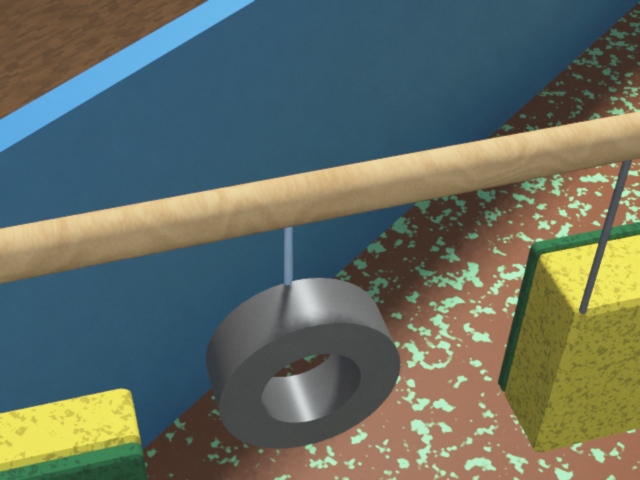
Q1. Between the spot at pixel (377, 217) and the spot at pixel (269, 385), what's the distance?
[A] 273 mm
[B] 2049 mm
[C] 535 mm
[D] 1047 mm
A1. C

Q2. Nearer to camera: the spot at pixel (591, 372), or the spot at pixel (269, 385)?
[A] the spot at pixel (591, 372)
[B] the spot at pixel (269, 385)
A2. B

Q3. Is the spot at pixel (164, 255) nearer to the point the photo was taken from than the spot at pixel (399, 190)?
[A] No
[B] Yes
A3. A

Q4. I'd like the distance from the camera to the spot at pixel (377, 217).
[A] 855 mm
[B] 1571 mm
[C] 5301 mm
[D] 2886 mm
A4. A

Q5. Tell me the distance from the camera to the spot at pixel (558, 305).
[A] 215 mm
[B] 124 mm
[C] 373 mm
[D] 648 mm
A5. C

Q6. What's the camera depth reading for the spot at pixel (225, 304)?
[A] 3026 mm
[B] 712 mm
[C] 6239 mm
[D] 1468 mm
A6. B

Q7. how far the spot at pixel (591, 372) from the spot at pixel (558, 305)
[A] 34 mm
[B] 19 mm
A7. A

